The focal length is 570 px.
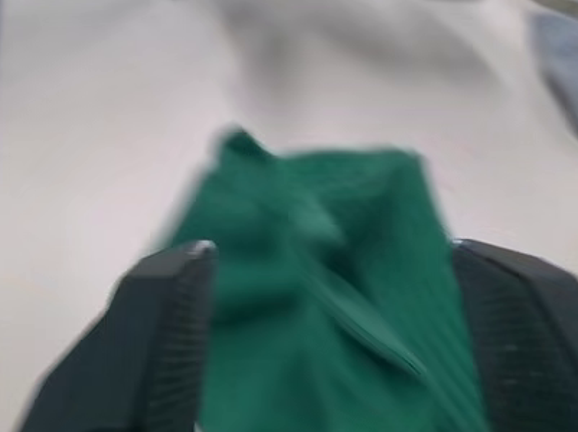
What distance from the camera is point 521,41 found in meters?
0.232

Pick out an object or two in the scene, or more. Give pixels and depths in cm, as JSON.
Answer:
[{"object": "green socks", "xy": [326, 339], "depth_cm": 15.1}]

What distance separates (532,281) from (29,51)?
10.39 inches

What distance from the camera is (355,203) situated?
0.555 feet

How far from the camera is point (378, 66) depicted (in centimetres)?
23.3

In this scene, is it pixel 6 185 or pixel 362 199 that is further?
pixel 6 185

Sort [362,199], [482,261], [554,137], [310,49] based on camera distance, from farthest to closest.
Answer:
1. [310,49]
2. [554,137]
3. [362,199]
4. [482,261]

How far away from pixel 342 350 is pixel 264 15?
0.565 ft

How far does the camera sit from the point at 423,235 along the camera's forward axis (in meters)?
0.169

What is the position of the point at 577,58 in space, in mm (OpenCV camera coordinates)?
(113, -62, 219)

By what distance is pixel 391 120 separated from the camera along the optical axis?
0.711 feet

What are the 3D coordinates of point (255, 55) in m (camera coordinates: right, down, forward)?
(-0.015, -0.071, 0.246)

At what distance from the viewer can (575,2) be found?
0.239 metres

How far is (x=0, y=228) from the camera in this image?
8.34 inches

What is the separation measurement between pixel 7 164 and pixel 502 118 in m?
0.196

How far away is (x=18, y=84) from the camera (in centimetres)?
25.6

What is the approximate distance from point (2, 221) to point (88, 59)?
89 millimetres

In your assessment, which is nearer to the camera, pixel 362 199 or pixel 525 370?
pixel 525 370
